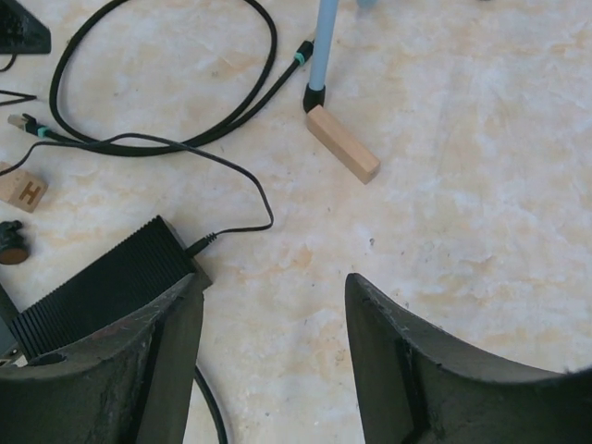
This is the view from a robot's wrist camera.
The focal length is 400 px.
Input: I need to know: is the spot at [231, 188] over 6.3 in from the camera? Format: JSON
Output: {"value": true}
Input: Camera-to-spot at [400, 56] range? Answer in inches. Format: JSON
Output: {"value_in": 15.2}
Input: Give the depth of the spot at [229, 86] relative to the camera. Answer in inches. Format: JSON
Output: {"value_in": 15.2}
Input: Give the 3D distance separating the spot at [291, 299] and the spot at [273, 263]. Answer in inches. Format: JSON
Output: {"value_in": 1.3}
